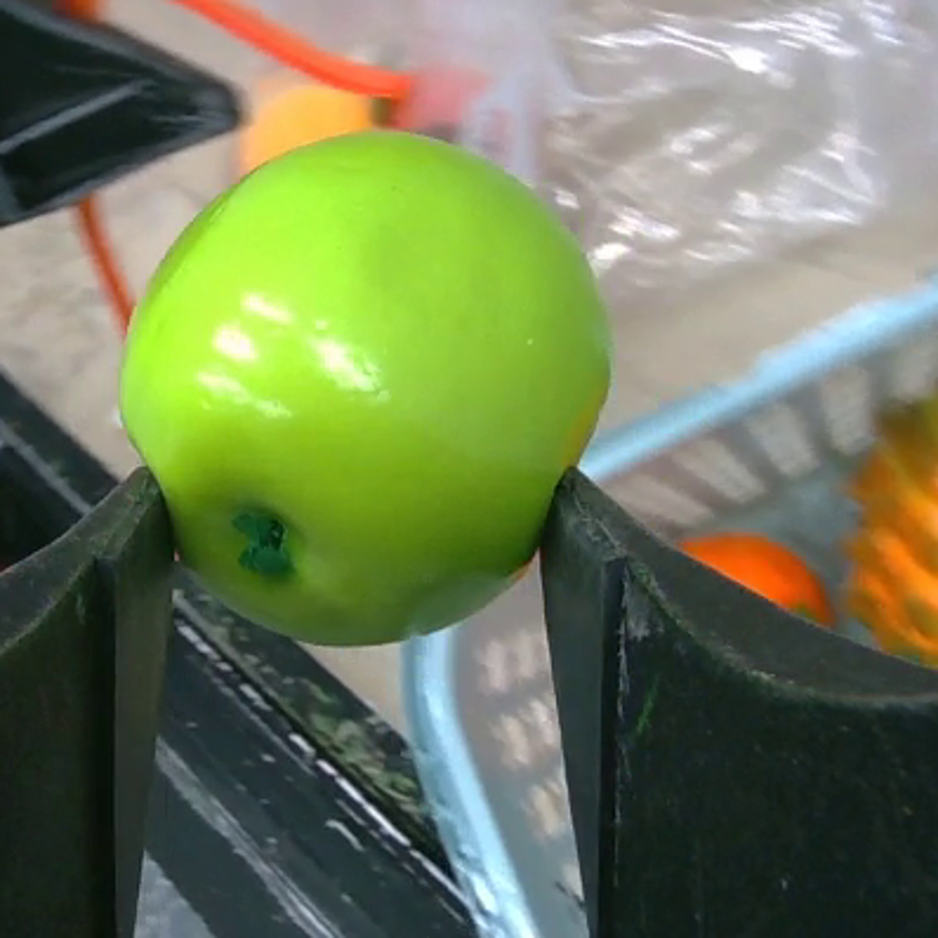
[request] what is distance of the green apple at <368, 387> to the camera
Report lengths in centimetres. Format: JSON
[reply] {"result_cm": 11.4}
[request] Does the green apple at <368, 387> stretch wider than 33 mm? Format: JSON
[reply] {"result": true}
